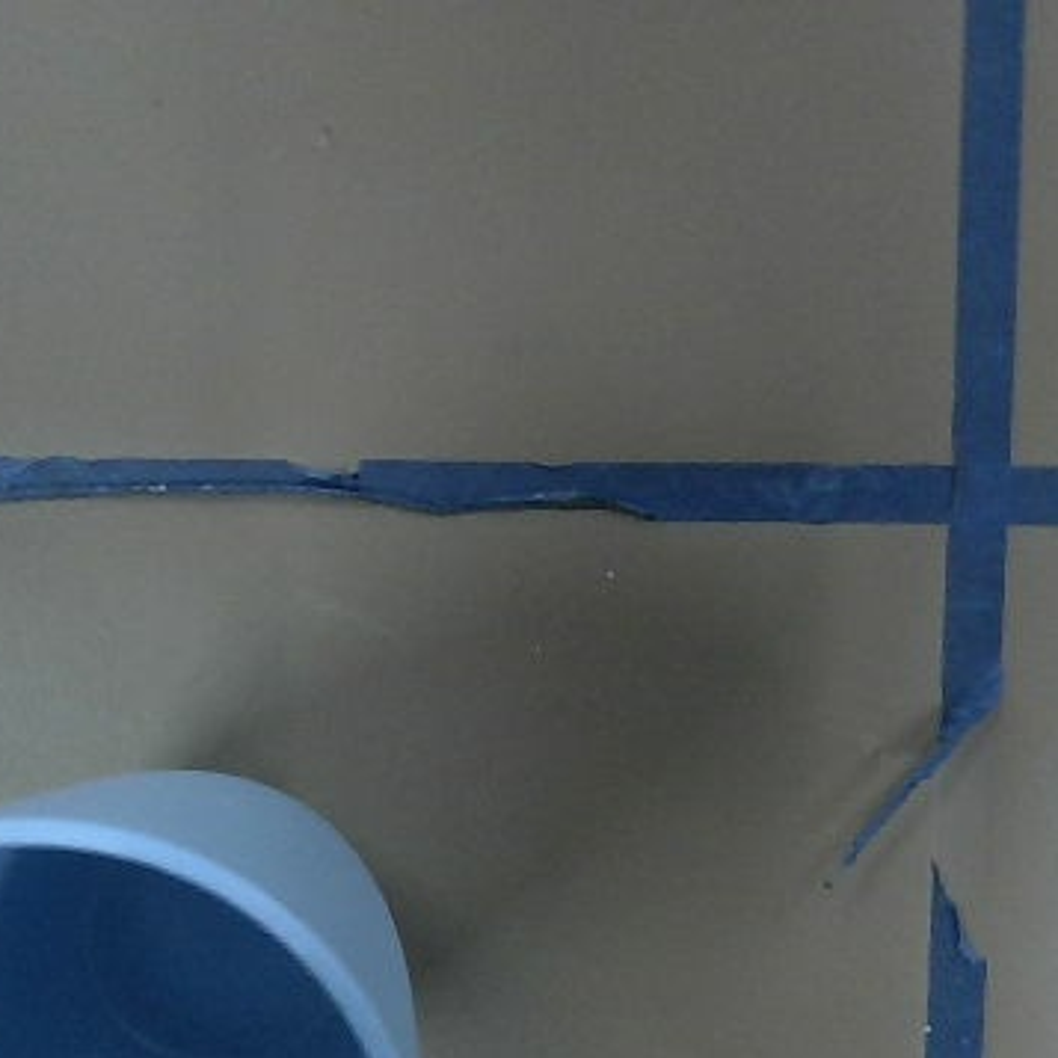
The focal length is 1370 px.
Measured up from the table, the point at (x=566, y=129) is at 0 millimeters.
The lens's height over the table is 235 millimeters.
